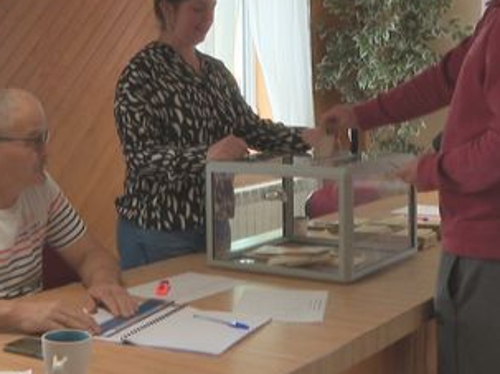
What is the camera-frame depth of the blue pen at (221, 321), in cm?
187.1
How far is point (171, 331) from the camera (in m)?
1.838
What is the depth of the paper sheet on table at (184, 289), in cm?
217.0
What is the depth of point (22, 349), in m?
1.729
